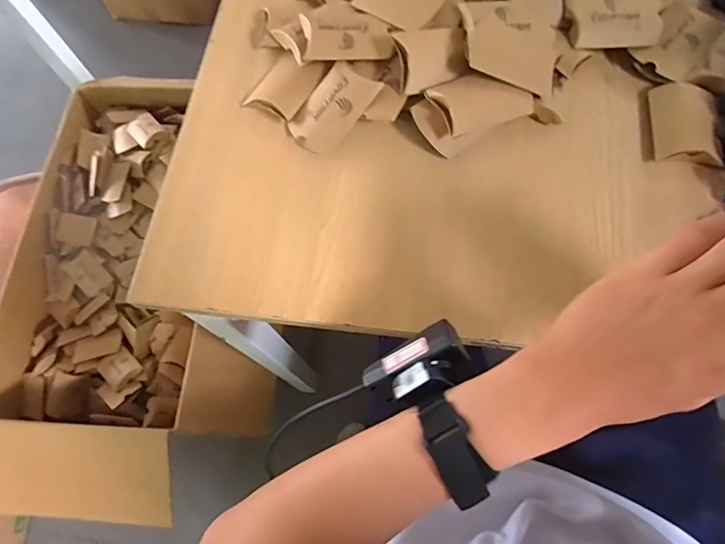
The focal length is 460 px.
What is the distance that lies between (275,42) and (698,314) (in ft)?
1.421

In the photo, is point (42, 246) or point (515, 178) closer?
point (515, 178)

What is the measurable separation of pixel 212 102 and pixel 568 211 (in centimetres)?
35.6

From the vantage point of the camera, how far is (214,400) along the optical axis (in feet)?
2.600

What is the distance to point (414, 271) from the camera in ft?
1.254

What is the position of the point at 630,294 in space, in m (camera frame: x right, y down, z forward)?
(0.148, 0.012, 0.252)

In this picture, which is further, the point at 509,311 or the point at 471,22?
the point at 471,22

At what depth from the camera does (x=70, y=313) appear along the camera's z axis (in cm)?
90.1

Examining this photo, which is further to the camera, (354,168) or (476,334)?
(354,168)

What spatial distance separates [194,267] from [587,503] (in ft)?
1.518

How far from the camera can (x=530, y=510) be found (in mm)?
475

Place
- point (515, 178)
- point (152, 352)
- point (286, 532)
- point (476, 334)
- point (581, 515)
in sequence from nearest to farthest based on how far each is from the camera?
1. point (286, 532)
2. point (476, 334)
3. point (515, 178)
4. point (581, 515)
5. point (152, 352)

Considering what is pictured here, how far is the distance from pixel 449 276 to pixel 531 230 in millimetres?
85

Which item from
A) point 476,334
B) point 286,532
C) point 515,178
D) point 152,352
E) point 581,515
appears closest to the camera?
point 286,532

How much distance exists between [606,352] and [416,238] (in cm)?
18.2

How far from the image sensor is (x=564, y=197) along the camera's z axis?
0.401 metres

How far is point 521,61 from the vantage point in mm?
412

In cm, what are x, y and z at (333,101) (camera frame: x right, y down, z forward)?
(-2.6, -15.7, 42.5)

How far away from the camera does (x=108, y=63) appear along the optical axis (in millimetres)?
1658

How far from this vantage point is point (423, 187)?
40.3 centimetres

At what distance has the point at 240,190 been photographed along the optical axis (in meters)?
0.428

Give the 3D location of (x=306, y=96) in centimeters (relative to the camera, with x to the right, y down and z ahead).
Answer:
(-5.2, -16.5, 43.4)

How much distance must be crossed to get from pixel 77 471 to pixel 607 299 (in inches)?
34.20
